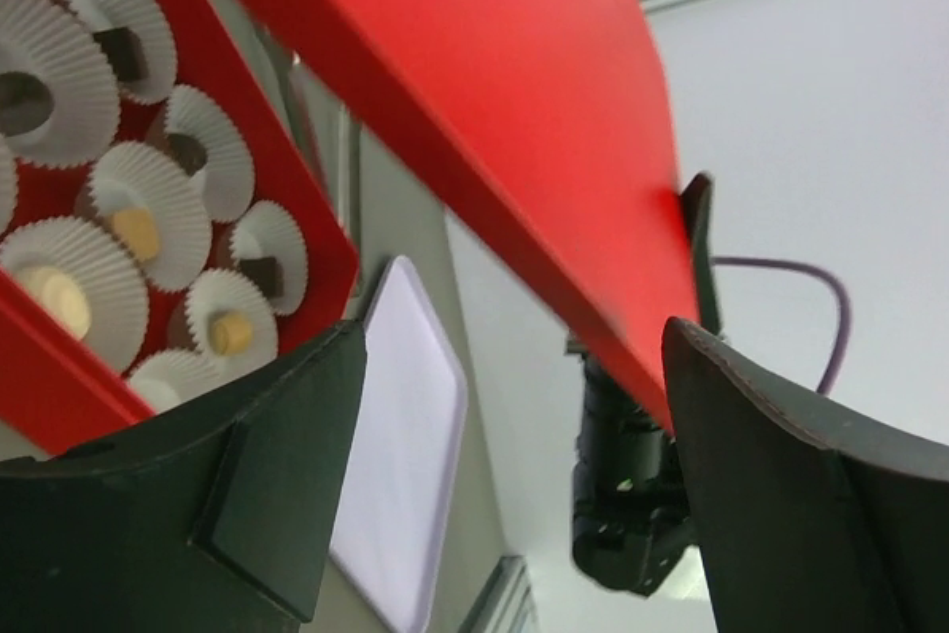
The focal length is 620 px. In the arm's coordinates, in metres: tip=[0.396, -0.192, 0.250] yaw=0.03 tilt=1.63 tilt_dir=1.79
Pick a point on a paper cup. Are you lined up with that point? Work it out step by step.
Paper cup: pixel (73, 247)
Where the gripper would land, going straight down: left of the image
Offset right in the image ≈ -0.011 m (measured in the arm's xy plane; from this camera angle, the point appears right of the landing spot)
Offset up in the image ≈ 0.104 m
Image right, in the arm's axes = (cos(yaw), sin(yaw)) = (cos(0.03), sin(0.03)) = (1.000, 0.030)
Image up, in the arm's axes = (-sin(yaw), cos(yaw)) = (-0.030, 1.000)
Move = offset right * image right + offset up * image up = -0.011 * (1.000, 0.030) + 0.104 * (-0.030, 1.000) = (-0.014, 0.104) m
Target = tip + move = (0.396, -0.192) + (-0.014, 0.104) = (0.382, -0.088) m
Length of the move = sqrt((-0.014)^2 + 0.104^2) = 0.105 m
Lined up (within 0.02 m)? 0.105 >= 0.02, so no
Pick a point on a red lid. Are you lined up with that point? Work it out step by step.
Red lid: pixel (461, 3)
Where the gripper would land, going straight down: left of the image
Offset right in the image ≈ -0.067 m (measured in the arm's xy plane; from this camera angle, the point appears right of the landing spot)
Offset up in the image ≈ 0.031 m
Image right, in the arm's axes = (cos(yaw), sin(yaw)) = (cos(0.03), sin(0.03)) = (1.000, 0.030)
Image up, in the arm's axes = (-sin(yaw), cos(yaw)) = (-0.030, 1.000)
Move = offset right * image right + offset up * image up = -0.067 * (1.000, 0.030) + 0.031 * (-0.030, 1.000) = (-0.068, 0.029) m
Target = tip + move = (0.396, -0.192) + (-0.068, 0.029) = (0.328, -0.163) m
Length of the move = sqrt((-0.068)^2 + 0.029^2) = 0.074 m
Lined up (within 0.02 m)? 0.074 >= 0.02, so no
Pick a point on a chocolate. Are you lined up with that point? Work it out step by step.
Chocolate: pixel (120, 43)
Where the gripper would land, going straight down: left of the image
Offset right in the image ≈ -0.064 m (measured in the arm's xy plane; from this camera angle, the point appears right of the landing spot)
Offset up in the image ≈ 0.208 m
Image right, in the arm's axes = (cos(yaw), sin(yaw)) = (cos(0.03), sin(0.03)) = (1.000, 0.030)
Image up, in the arm's axes = (-sin(yaw), cos(yaw)) = (-0.030, 1.000)
Move = offset right * image right + offset up * image up = -0.064 * (1.000, 0.030) + 0.208 * (-0.030, 1.000) = (-0.070, 0.206) m
Target = tip + move = (0.396, -0.192) + (-0.070, 0.206) = (0.326, 0.014) m
Length of the move = sqrt((-0.070)^2 + 0.206^2) = 0.218 m
Lined up (within 0.02 m)? 0.218 >= 0.02, so no
